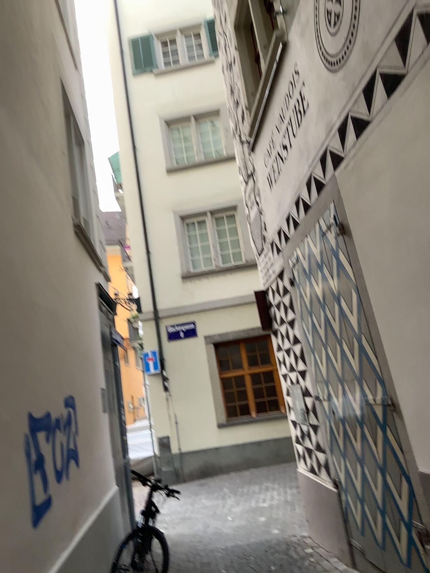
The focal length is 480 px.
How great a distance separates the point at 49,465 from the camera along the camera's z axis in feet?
9.82

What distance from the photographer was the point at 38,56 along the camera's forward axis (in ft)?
14.9

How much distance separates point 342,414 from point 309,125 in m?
2.23

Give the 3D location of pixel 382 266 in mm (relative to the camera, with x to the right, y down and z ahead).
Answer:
(955, -106, 2734)

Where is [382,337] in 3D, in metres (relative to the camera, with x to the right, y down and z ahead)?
(1.01, 0.32, 2.88)

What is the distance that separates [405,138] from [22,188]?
2.35 m

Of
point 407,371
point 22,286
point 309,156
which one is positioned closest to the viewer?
point 407,371

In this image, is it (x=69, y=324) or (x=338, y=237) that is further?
(x=69, y=324)

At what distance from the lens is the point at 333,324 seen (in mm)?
3662

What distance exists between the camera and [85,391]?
15.4 ft

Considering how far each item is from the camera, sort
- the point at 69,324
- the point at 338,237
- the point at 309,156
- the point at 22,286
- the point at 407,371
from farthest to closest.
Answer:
the point at 69,324, the point at 309,156, the point at 338,237, the point at 22,286, the point at 407,371

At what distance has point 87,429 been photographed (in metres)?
4.51

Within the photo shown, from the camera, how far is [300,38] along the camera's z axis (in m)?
3.52

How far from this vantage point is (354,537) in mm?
3896

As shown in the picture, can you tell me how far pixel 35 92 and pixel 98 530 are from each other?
3.97 meters

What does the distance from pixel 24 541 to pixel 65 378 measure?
1649 mm

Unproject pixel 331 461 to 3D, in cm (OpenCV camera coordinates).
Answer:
(102, 155, 421)

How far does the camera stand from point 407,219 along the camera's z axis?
2.39 metres

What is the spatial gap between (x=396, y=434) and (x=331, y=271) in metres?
1.23

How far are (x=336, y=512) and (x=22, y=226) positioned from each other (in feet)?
12.0

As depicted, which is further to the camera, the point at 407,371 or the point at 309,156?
the point at 309,156

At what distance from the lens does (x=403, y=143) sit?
233 cm

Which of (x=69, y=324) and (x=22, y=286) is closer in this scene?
(x=22, y=286)
